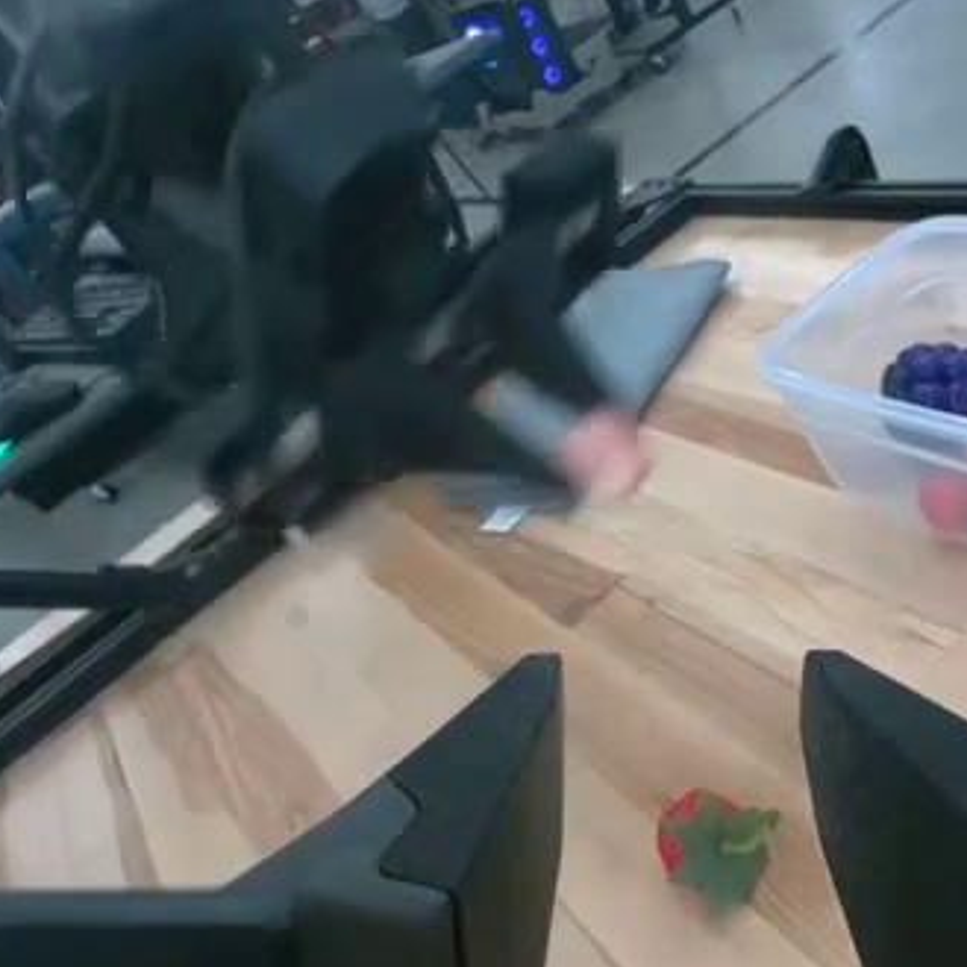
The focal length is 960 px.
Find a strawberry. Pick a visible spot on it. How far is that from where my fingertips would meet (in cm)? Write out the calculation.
Where the fingertips would meet: pixel (688, 685), depth ≈ 10.9 cm
Strawberry: pixel (712, 830), depth ≈ 31.7 cm
Ahead = object depth − fingertip depth = 31.7 − 10.9 = 20.8 cm
Right of the fingertips ≈ 2.8 cm
Down from the fingertips ≈ 8.4 cm
Distance = √(ahead² + right² + down²) = √(20.8² + 2.8² + 8.4²) = 22.6 cm
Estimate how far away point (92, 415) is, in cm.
93.4
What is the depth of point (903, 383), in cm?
42.6
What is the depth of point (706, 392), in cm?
57.9
